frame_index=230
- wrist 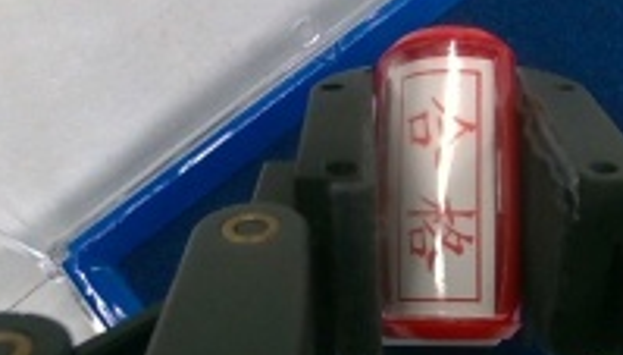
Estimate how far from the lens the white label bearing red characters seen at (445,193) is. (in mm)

Maybe 99 millimeters.

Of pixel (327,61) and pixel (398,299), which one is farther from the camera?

It would be pixel (327,61).

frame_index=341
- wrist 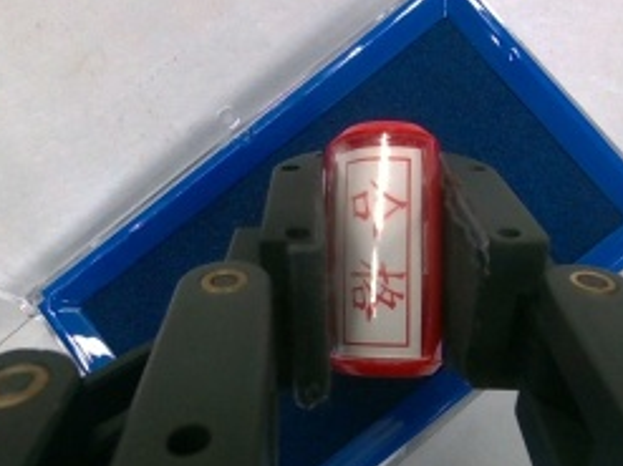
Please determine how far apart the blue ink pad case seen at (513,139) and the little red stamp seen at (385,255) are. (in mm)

Roughly 53 millimeters.

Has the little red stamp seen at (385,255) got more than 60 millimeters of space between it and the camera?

Yep.

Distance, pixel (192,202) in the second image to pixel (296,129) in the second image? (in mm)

My estimate is 31 millimeters.

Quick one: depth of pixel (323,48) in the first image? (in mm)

Close to 136 millimeters.

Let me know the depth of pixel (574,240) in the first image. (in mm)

80 millimeters.

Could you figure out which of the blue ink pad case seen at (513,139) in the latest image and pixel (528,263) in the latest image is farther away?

The blue ink pad case seen at (513,139) in the latest image, by depth.

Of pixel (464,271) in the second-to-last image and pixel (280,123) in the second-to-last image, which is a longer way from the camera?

The farther one is pixel (280,123) in the second-to-last image.

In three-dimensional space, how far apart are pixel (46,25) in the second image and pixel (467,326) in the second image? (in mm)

approx 150 millimeters

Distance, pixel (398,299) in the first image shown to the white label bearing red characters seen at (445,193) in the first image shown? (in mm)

I'd say 17 millimeters.

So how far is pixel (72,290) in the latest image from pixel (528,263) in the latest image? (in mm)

Approximately 107 millimeters.

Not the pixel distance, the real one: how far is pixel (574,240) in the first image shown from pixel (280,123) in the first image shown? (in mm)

Straight line: 71 millimeters.

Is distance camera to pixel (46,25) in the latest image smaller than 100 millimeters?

Nope.

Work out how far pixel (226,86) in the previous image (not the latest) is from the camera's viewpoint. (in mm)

It's roughly 155 millimeters from the lens.

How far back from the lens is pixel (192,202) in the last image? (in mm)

Close to 137 millimeters.

